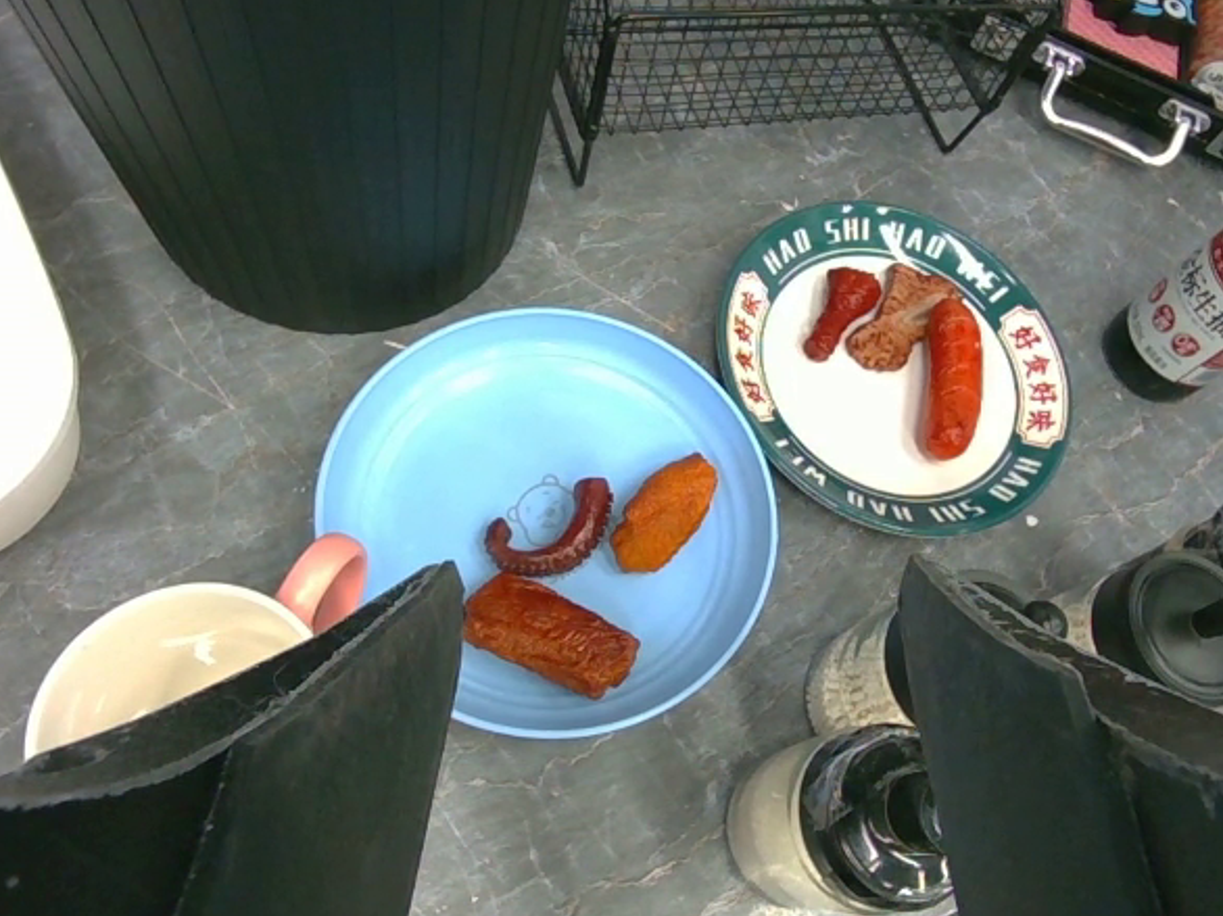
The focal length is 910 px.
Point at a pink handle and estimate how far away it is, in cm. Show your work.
Position in the image: (326, 576)
Endpoints: (296, 616), (362, 546)
Span in the image = √((362 - 296)² + (616 - 546)²) = 96 px
True span ≈ 3.1 cm
Distance = focal length · true span / span in the image = 910 · 3.1 / 96 = 29.4 cm
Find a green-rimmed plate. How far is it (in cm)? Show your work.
Position in the image: (831, 414)
Endpoints: (745, 250), (1041, 488)
Span in the image = √((1041 - 745)² + (488 - 250)²) = 380 px
True span ≈ 19.8 cm
Distance = focal length · true span / span in the image = 910 · 19.8 / 380 = 47.4 cm
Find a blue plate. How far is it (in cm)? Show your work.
Position in the image: (541, 399)
Endpoints: (429, 337), (692, 693)
Span in the image = √((692 - 429)² + (693 - 337)²) = 443 px
True span ≈ 19.7 cm
Distance = focal length · true span / span in the image = 910 · 19.7 / 443 = 40.5 cm
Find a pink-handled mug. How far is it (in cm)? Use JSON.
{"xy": [190, 633], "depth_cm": 28.6}
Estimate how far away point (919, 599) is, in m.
0.14
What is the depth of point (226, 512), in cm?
38.7
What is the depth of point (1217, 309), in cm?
46.4
